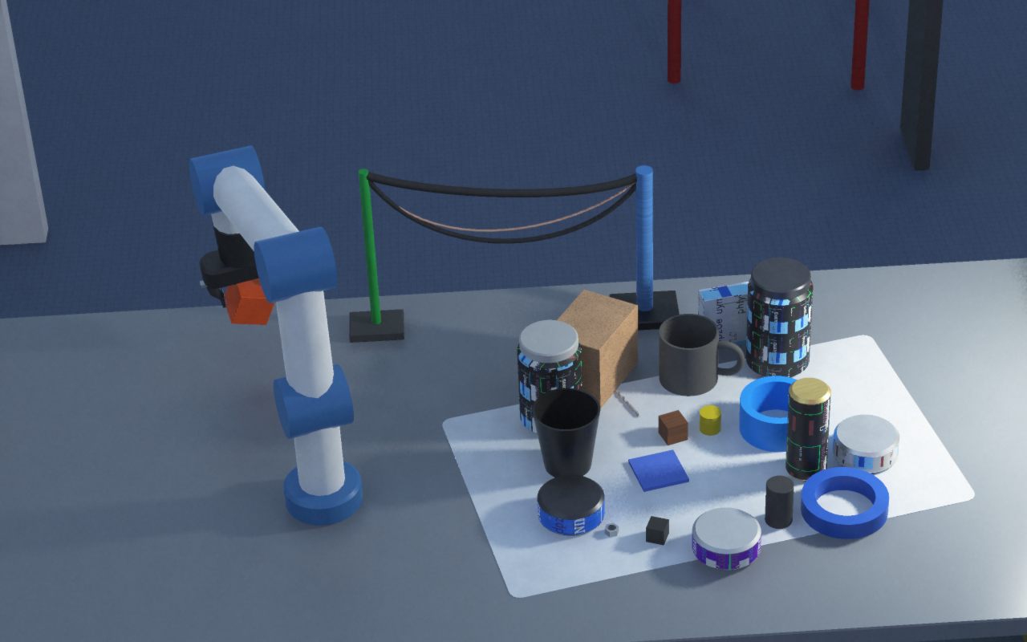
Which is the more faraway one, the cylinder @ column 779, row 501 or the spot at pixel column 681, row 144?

spot at pixel column 681, row 144

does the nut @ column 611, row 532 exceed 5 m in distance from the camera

No.

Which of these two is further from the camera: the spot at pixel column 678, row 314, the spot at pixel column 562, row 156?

spot at pixel column 562, row 156

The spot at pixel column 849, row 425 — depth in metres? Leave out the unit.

3.13

